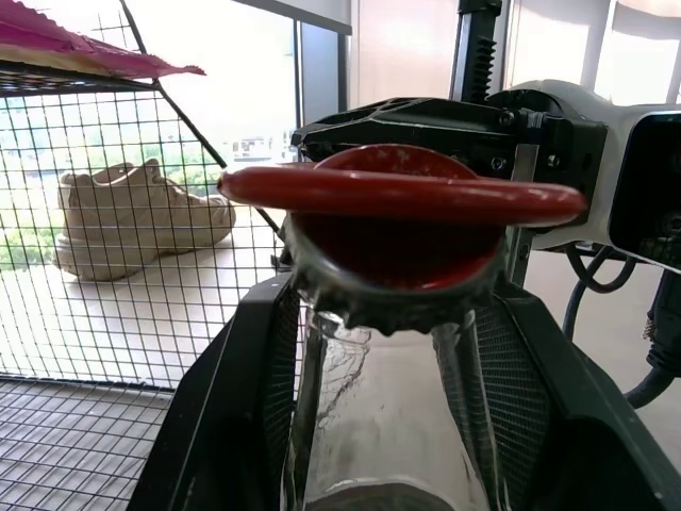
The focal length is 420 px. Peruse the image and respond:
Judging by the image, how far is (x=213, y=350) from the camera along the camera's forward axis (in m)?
0.071

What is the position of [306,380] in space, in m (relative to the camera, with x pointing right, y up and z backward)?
(-0.006, -0.022, -0.073)

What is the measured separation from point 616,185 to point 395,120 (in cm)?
6.6

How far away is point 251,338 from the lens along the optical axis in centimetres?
7.2

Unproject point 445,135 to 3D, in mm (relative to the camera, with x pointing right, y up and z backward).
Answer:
(27, 31, -110)

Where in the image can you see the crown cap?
(393, 305)

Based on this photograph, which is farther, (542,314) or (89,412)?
(89,412)

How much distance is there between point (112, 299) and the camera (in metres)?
0.458

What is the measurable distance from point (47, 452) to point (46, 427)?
26mm

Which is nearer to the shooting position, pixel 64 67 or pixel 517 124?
pixel 517 124

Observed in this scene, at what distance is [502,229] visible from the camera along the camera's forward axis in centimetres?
6.5

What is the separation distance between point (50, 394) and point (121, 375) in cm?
4.7

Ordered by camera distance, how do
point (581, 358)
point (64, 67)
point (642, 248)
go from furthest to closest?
1. point (64, 67)
2. point (642, 248)
3. point (581, 358)

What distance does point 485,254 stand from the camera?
63mm

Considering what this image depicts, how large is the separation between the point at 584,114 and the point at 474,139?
0.044 m

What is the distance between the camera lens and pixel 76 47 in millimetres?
186

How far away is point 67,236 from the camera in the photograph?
0.486 m

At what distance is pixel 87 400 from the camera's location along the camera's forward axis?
0.292 m
